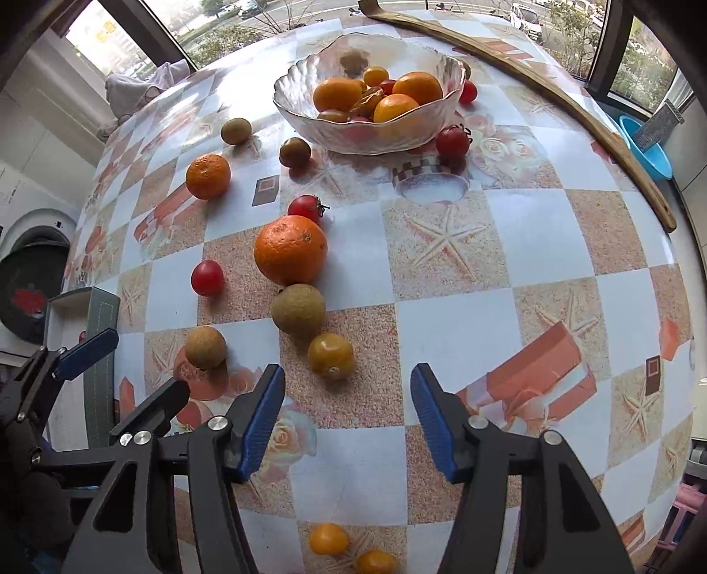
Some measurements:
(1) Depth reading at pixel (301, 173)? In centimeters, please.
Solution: 17.5 centimeters
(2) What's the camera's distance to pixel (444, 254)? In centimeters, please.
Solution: 14.0 centimeters
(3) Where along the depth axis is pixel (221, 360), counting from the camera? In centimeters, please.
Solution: 14.6 centimeters
